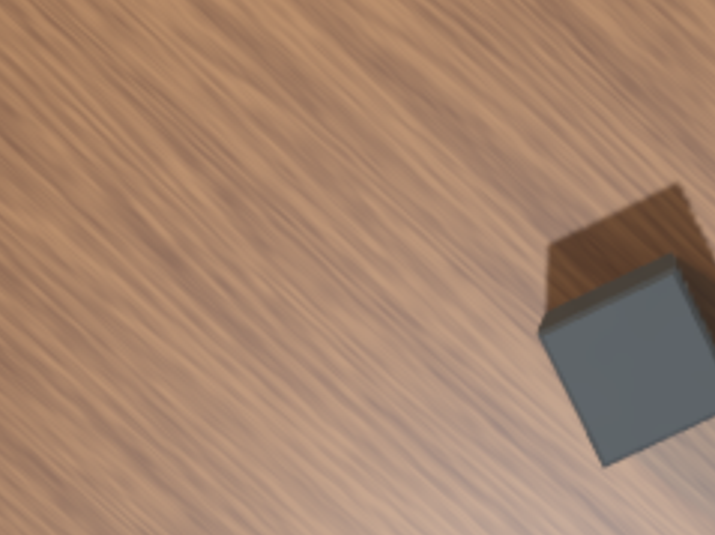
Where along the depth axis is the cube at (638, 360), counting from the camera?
0.407 m

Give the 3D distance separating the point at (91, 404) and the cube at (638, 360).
0.171 m

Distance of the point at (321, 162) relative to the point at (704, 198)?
0.113 m

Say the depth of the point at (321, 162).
0.458 m

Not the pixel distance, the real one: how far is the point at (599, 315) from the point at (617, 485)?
0.071 m

